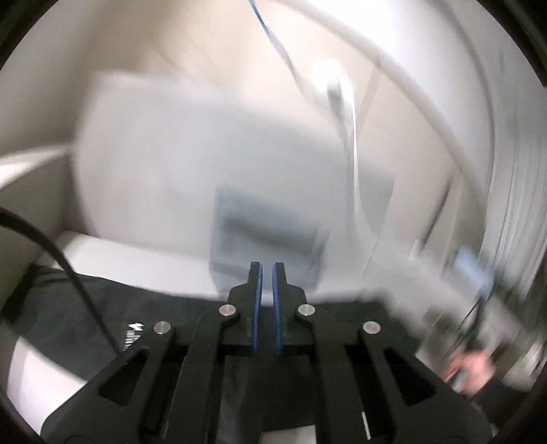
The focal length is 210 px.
- Estimate the distance that separates the point at x=148, y=133 and the point at x=106, y=136. (in cm)
- approx. 12 cm
- Depth estimate for the point at x=224, y=170, please. (in cm)
- approx. 49 cm
- distance camera the point at x=106, y=136
(in cm)
- approx. 35 cm
- How far apart are the point at x=198, y=77 and the point at x=224, y=170 in real space, point to point? (in cm)
- approx. 35 cm
